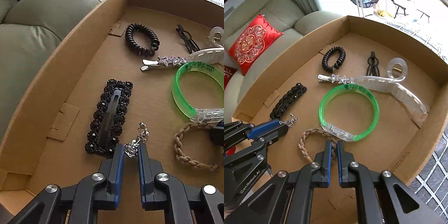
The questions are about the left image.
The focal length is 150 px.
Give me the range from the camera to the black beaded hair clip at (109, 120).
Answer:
13.7 cm.
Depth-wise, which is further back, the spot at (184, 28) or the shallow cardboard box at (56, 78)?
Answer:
The spot at (184, 28).
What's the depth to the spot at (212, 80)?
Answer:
15.3 cm.
